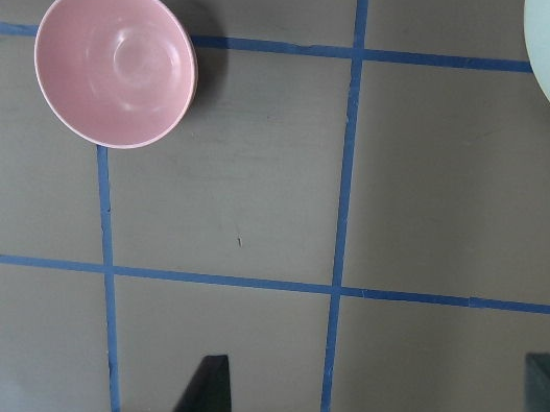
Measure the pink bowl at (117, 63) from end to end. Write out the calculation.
True size ≈ 13.1 cm
Endpoints: (60, 118), (168, 10)
Size in the image = sqrt((168 - 60)^2 + (118 - 10)^2) = 153 px
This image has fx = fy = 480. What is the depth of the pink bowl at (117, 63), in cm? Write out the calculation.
Distance from the camera = focal length * true size / size in the image = 480 * 13.1 / 153 = 41.1 cm
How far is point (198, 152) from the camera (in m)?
0.471
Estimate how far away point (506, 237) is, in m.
0.479
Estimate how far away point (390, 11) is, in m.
0.428
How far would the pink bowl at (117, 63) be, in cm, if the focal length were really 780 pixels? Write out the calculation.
Distance from the camera = focal length * true size / size in the image = 780 * 13.1 / 153 = 66.8 cm
